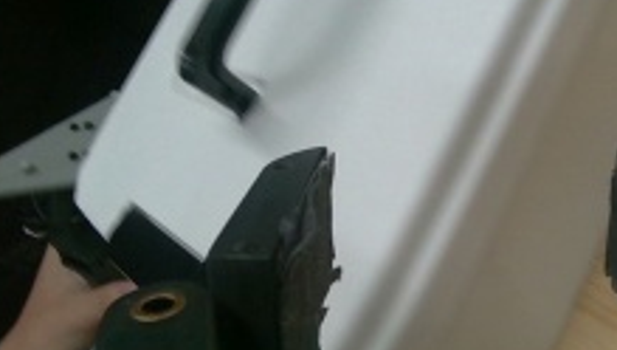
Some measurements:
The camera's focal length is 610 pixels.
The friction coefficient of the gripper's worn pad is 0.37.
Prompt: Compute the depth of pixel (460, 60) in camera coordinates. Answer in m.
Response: 0.164 m.

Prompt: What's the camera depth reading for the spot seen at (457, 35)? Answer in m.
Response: 0.168 m.

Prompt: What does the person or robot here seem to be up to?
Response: Handling a large white object

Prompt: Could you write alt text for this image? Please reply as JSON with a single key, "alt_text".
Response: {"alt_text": "Blurry close-up of a dark gripper with a ragged-edged pad in front of a white panel, with part of a hand at the lower left."}

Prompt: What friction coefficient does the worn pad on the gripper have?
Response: 0.37

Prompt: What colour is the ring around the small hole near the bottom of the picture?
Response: Gold or brass

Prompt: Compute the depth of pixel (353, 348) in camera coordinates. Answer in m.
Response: 0.164 m.

